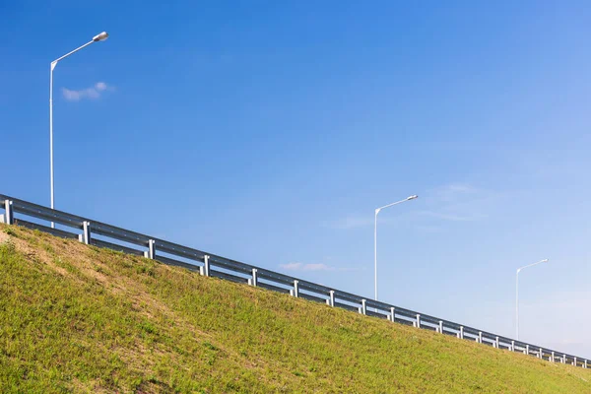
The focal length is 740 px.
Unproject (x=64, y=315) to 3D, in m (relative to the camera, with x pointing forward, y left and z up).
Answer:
(16.67, 5.23, -2.69)

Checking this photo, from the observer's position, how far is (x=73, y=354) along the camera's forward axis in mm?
15039

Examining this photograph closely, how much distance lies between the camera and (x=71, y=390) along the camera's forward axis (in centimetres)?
1365

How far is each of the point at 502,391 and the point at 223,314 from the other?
13.1 m

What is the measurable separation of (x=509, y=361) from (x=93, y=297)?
27.3 metres

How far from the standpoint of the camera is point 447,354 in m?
32.3

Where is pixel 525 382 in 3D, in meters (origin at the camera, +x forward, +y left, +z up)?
(33.41, -10.44, -8.43)

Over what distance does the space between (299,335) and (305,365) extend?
2.89 meters

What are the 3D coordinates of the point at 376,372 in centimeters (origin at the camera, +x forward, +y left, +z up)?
(2403, -265, -574)

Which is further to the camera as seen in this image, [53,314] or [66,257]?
[66,257]

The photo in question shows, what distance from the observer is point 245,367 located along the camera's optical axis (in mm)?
19062

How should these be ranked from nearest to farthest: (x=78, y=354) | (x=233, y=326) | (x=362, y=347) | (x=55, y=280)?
1. (x=78, y=354)
2. (x=55, y=280)
3. (x=233, y=326)
4. (x=362, y=347)

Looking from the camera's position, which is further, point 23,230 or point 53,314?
point 23,230

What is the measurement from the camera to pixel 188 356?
18.0 m

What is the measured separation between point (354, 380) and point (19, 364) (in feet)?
36.6

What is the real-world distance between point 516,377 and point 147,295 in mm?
19739

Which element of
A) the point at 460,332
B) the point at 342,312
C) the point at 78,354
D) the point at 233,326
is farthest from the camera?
the point at 460,332

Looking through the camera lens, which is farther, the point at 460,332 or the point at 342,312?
the point at 460,332

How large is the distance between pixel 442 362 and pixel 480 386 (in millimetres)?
1965

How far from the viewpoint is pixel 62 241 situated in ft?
74.0

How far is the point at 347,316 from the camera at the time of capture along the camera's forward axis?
31703mm

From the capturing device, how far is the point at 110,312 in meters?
18.2

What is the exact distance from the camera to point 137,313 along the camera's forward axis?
1923 cm
